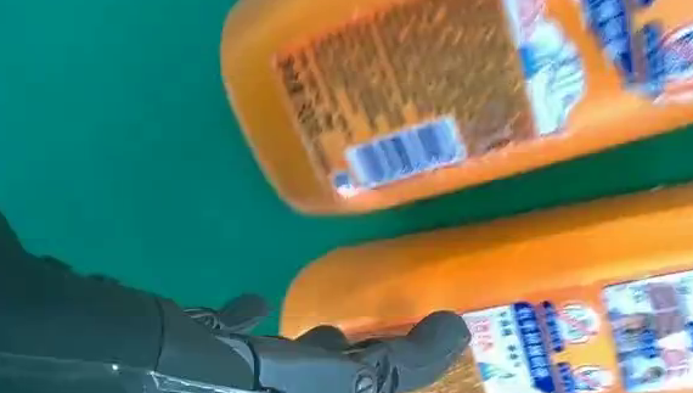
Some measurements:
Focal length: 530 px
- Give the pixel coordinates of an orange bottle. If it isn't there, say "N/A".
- (x=664, y=323)
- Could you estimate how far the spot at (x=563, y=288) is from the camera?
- It's about 7.8 in away.
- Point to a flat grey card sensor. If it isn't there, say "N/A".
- N/A
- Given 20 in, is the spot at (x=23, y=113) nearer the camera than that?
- Yes
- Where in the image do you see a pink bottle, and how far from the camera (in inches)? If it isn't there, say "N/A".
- N/A
